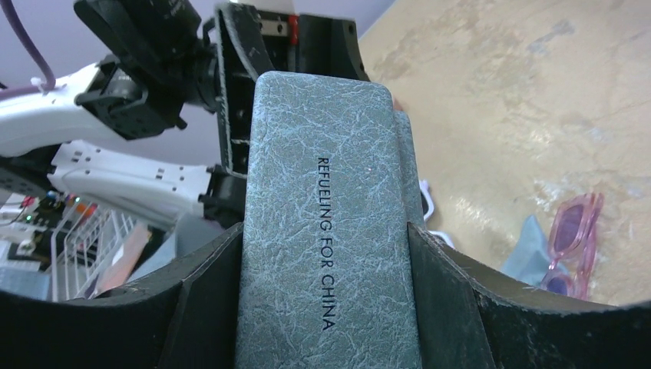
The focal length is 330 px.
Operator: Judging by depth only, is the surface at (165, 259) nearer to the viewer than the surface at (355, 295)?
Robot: Nope
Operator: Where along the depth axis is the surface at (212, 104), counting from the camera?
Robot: Roughly 27.4 centimetres
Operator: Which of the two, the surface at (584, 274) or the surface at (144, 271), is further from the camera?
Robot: The surface at (144, 271)
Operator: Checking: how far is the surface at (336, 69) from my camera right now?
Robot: Roughly 27.2 centimetres
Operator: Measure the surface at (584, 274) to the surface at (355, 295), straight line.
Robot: Roughly 29.8 centimetres
